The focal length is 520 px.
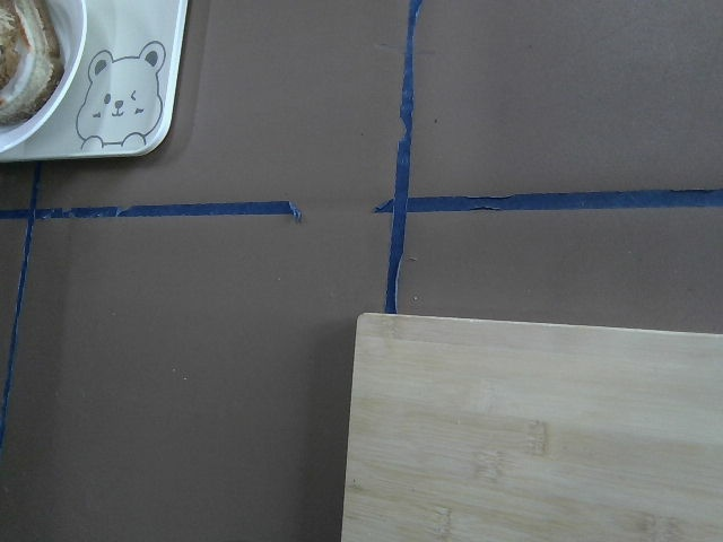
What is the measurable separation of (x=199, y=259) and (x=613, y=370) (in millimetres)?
312

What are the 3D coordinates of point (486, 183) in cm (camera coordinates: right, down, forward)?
(7.9, -5.5, 33.5)

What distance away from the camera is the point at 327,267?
37.6cm

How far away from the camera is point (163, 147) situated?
0.459 meters

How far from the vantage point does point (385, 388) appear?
329 millimetres

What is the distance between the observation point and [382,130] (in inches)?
14.60

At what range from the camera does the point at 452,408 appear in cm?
31.2

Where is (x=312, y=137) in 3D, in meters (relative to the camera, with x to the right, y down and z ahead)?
(-0.038, -0.100, 0.395)

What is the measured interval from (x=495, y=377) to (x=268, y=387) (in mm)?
169

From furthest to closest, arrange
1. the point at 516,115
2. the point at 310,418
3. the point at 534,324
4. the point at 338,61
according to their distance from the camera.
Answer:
the point at 338,61, the point at 310,418, the point at 516,115, the point at 534,324

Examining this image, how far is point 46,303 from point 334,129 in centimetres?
33.2

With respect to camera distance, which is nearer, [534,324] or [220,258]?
[534,324]

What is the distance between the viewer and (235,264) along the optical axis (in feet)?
1.349

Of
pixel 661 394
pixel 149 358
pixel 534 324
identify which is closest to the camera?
pixel 661 394

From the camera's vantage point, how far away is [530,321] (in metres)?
0.314

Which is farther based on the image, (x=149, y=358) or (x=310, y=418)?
(x=149, y=358)

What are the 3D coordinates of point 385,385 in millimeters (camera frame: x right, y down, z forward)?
(14, 73, 329)

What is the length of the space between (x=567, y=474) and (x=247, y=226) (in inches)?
10.99

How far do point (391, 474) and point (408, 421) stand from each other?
34 millimetres

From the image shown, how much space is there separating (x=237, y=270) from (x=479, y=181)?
0.197m

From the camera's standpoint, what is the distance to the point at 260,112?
0.419 meters

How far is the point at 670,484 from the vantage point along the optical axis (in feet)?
0.863

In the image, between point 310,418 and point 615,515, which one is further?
point 310,418
